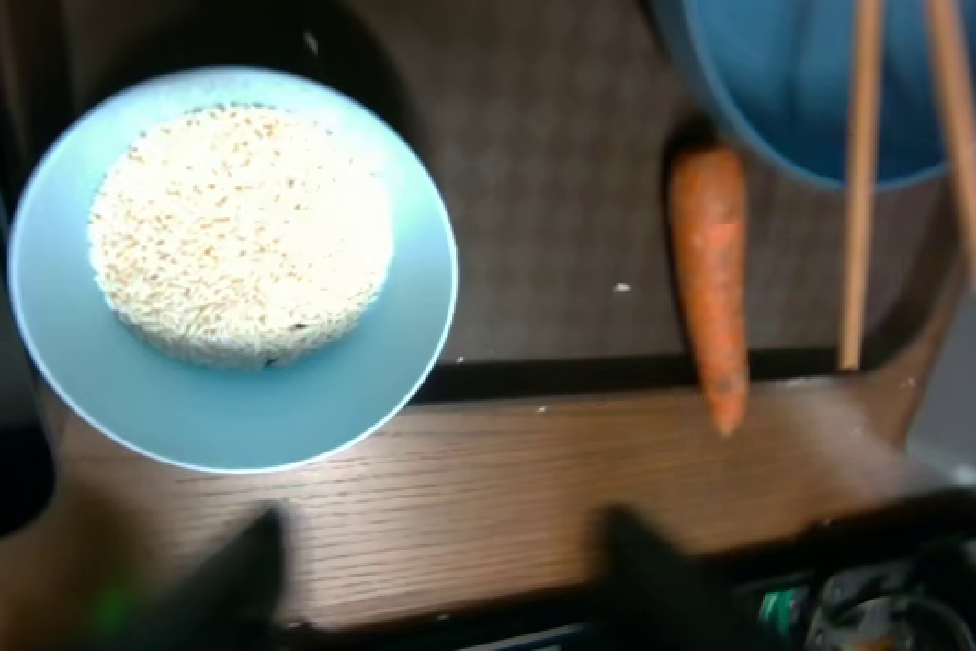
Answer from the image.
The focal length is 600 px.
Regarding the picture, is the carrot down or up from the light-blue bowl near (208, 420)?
up
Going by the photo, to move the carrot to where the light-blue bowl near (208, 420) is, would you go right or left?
left
